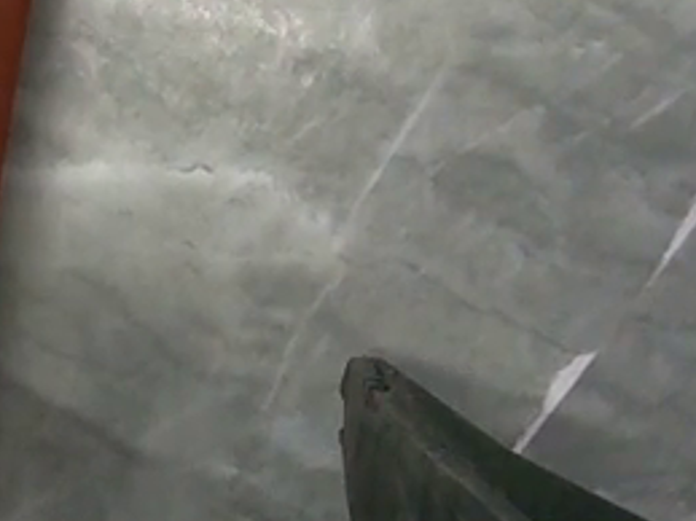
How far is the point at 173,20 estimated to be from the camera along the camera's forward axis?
15.5 cm

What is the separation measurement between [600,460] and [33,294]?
0.079 meters

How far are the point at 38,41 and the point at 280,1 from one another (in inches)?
1.32

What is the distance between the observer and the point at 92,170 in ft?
0.517

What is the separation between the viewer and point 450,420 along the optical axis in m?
0.123

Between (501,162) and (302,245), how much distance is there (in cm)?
2.8

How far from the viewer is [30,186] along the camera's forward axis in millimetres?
158

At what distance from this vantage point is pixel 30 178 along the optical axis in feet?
0.519

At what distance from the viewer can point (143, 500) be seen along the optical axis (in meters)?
0.164

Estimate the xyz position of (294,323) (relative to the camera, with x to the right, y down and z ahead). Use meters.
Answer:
(-0.008, 0.008, 0.160)

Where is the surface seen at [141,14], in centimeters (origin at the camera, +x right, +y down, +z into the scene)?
(-2.8, -3.3, 15.5)

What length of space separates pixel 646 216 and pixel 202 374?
0.061 metres

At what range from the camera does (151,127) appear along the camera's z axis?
6.17 inches

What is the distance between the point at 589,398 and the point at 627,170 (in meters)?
0.030

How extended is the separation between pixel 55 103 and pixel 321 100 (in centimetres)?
3.6

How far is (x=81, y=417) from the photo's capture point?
163mm

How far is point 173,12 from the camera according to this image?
15.5cm

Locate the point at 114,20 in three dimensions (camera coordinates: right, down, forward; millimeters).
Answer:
(-32, -33, 155)
